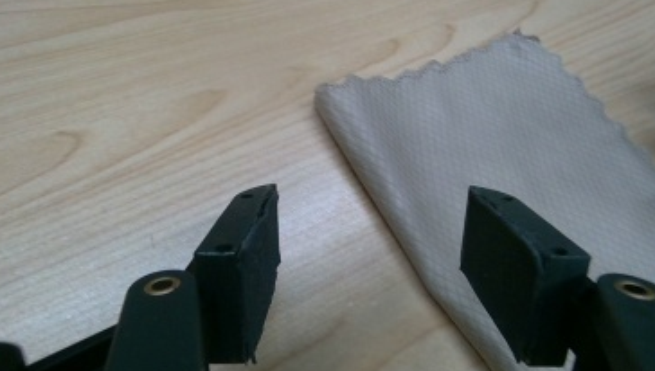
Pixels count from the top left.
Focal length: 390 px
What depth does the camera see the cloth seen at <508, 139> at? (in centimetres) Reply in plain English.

It's about 15.9 cm away.

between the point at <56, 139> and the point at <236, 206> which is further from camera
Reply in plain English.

The point at <56, 139> is deeper.

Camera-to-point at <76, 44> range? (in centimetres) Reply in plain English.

I'd say 15.2 cm.

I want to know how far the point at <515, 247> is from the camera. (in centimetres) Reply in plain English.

It's about 7.3 cm away.

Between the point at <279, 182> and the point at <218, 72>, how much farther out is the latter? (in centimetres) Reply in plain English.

About 2.1 cm.

